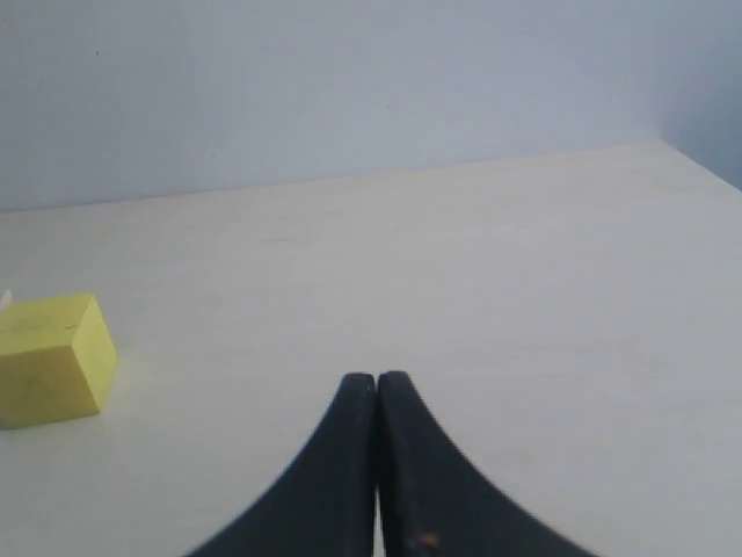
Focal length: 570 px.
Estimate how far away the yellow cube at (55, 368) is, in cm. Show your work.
True size ~ 8.3 cm
Endpoints: (47, 299), (62, 420)
Apparent size = sqrt((62 - 47)**2 + (420 - 299)**2) = 122 px
Depth = focal length * true size / apparent size = 570 * 8.3 / 122 = 38.8 cm
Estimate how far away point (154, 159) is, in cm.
66.9
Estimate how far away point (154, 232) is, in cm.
60.4
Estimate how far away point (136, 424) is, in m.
0.38
